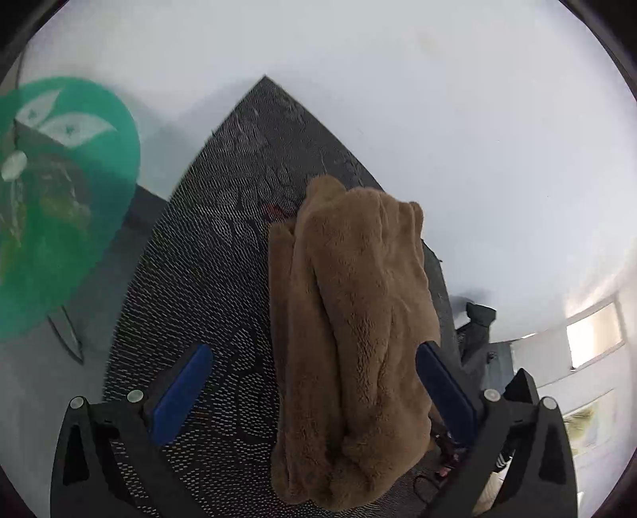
Query: What's the camera depth reading for the dark dotted mat at (207, 279)? [metres]
Result: 0.144 metres
Query: Estimate how far from the lens pixel (511, 179) is. [metres]
Result: 0.444 metres
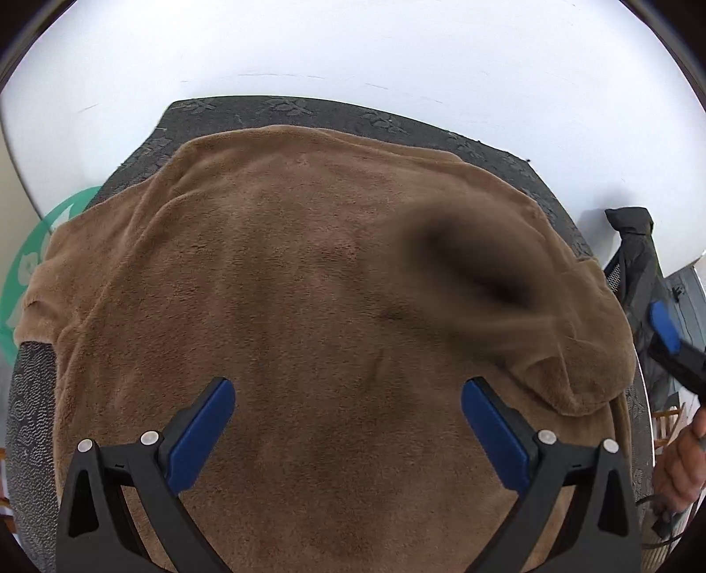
Query: What's the camera depth reading for the brown towel at (283, 309)? [metres]
Result: 0.147 metres
Query: Estimate how far from the lens the dark patterned tabletop at (283, 108) is. [metres]
Result: 0.312 metres
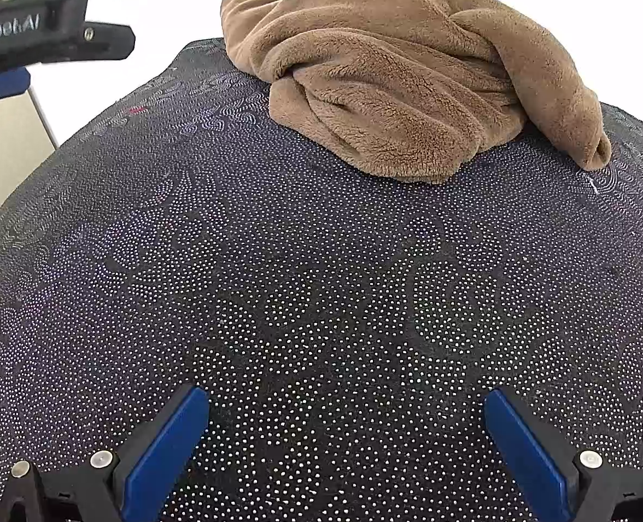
Query: What's the camera depth reading for pixel (391, 138)? [metres]
Result: 0.195 metres
Query: Estimate how far from the lens the dark patterned mat at (341, 288) is. [metres]
Result: 0.159 metres
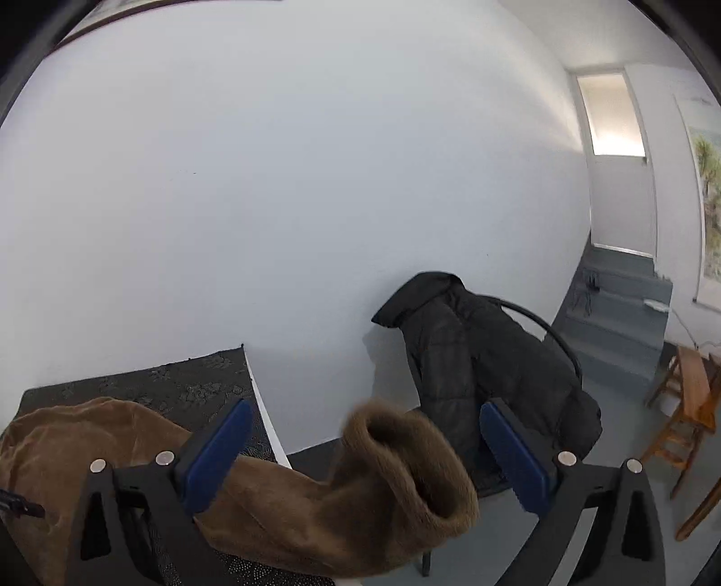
Query: What's the camera depth reading for pixel (245, 258)? [metres]
Result: 0.644 metres
Query: Estimate how far from the lens pixel (193, 369) is. [metres]
Result: 0.561 metres
